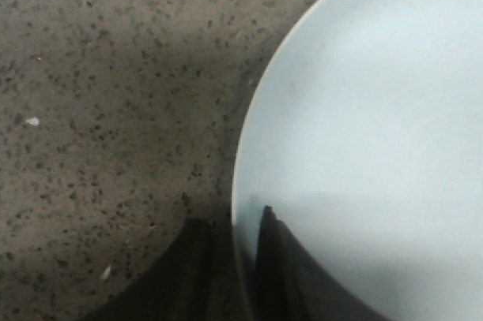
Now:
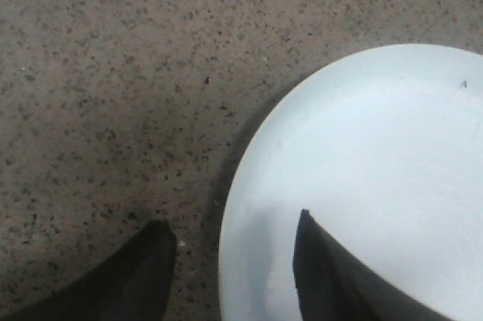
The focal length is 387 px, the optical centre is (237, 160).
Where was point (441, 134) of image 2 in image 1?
out of view
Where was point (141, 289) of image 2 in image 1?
on the gripper
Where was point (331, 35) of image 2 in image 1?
out of view
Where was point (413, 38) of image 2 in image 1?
out of view
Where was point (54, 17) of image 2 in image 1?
out of view
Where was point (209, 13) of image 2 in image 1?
out of view
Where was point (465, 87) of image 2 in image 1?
out of view
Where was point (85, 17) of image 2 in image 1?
out of view
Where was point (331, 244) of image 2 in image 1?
on the gripper
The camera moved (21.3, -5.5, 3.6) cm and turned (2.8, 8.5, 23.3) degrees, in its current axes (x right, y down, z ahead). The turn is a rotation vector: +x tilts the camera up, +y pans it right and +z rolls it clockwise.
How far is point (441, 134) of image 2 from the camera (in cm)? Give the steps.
Same point in image 1: out of view, so can't triangulate
Estimated depth ≈ 17.8 cm
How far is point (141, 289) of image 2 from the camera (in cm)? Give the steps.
Same point in image 1: it moves with the camera, so can't triangulate
Estimated depth ≈ 9.4 cm
